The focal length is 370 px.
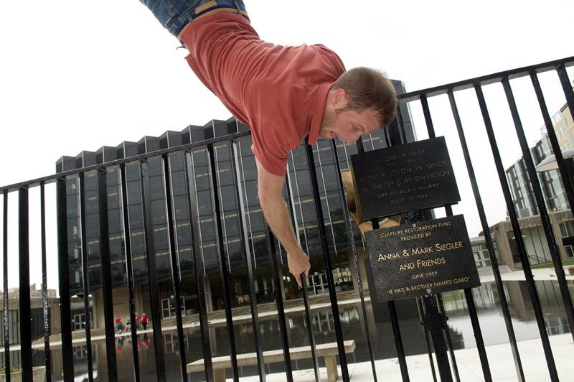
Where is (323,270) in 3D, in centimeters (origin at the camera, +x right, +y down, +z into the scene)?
(401, 877, 4097)

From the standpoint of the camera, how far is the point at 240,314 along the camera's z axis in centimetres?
3622

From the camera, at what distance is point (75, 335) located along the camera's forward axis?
38625 millimetres

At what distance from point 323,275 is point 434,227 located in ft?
129

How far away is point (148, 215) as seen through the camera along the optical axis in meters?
2.99

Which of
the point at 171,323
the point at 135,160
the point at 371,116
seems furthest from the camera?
the point at 171,323

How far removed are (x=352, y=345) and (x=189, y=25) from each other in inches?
222

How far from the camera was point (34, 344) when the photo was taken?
33812 millimetres

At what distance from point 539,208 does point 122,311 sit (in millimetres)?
44837

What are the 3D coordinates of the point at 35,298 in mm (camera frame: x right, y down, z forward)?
(-25385, 10828, 37406)

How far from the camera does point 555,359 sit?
158 inches

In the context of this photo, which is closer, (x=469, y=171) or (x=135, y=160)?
(x=469, y=171)

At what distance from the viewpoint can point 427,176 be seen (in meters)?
2.36

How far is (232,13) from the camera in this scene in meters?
2.48

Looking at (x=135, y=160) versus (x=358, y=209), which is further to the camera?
(x=135, y=160)

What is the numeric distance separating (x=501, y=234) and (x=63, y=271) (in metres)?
57.7

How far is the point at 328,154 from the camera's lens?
1486 inches

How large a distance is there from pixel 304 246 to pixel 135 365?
34.3 metres

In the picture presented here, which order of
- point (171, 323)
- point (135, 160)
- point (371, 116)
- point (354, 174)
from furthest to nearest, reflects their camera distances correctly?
point (171, 323) → point (135, 160) → point (354, 174) → point (371, 116)

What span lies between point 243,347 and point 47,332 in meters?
10.8

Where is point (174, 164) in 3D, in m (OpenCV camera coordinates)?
(-11.90, -2.85, 39.28)

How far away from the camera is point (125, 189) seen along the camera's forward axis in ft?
10.1
